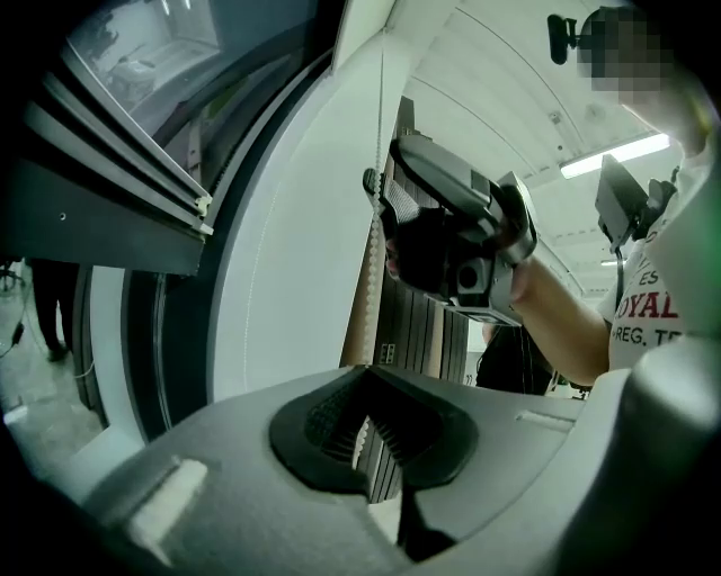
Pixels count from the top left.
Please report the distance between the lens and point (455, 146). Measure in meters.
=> 1.571m.
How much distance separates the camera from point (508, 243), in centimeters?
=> 11.0cm.
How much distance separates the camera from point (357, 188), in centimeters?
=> 32.9cm.
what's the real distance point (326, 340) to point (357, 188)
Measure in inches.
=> 12.4in.
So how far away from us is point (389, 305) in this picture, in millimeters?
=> 416mm.
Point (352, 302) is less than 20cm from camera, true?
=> No.
